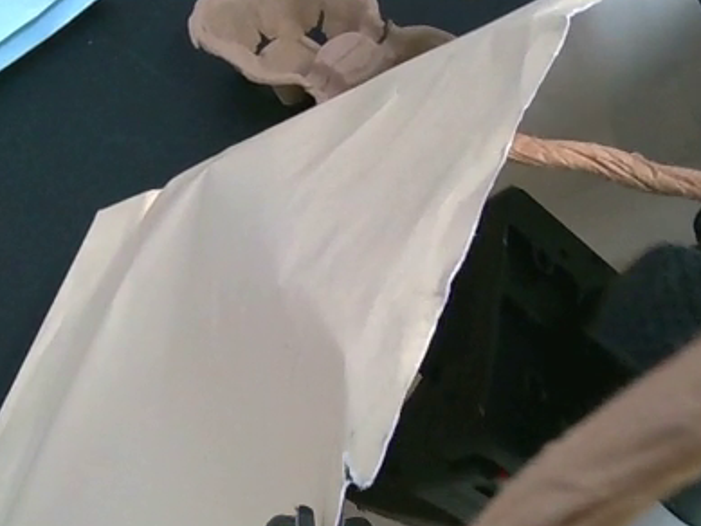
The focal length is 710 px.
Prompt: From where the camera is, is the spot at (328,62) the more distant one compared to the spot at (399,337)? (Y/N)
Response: Y

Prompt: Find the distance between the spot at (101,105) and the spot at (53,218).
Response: I'd say 9.1 cm.

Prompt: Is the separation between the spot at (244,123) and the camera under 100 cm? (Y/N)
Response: Y

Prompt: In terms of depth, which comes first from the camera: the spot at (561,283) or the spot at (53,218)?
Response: The spot at (561,283).

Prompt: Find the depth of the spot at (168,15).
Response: Approximately 51.1 cm.

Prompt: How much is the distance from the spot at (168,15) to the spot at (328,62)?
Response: About 15.5 cm.

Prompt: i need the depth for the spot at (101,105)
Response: It's 47.2 cm away.

